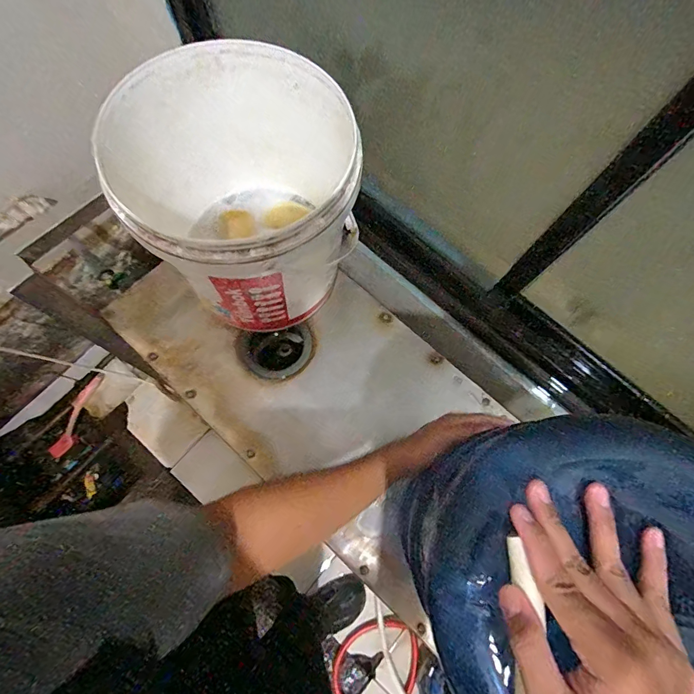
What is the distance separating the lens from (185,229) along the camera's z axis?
0.712m

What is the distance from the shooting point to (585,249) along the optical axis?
886mm

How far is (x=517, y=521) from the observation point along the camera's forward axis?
26.4 cm

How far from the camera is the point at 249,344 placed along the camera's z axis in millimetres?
702

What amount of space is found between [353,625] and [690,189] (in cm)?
138.6

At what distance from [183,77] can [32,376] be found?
102.2 cm

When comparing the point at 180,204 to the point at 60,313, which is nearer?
the point at 180,204

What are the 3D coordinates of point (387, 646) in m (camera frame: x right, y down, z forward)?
(0.122, 0.895, 1.186)

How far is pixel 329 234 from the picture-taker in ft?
1.658

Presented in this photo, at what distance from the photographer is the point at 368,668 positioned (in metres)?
1.171

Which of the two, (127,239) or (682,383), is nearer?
(682,383)

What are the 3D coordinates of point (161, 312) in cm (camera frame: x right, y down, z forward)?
(-33.4, -6.2, 71.6)

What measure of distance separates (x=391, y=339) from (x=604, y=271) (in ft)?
1.753

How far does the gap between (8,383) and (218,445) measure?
1.983ft

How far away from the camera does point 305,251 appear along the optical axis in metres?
0.488

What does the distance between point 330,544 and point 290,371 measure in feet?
0.958

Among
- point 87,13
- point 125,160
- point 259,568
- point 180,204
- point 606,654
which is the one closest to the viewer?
point 606,654

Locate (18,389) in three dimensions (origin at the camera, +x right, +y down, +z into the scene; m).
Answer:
(-0.941, 0.123, 1.140)

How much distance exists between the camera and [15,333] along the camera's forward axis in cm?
101.8

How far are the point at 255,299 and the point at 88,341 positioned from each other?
3.147 ft

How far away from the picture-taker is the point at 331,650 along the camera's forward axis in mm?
1176

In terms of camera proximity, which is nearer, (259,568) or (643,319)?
(259,568)

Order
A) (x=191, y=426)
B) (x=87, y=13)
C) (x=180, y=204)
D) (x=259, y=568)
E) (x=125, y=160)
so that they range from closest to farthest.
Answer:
1. (x=259, y=568)
2. (x=125, y=160)
3. (x=180, y=204)
4. (x=87, y=13)
5. (x=191, y=426)
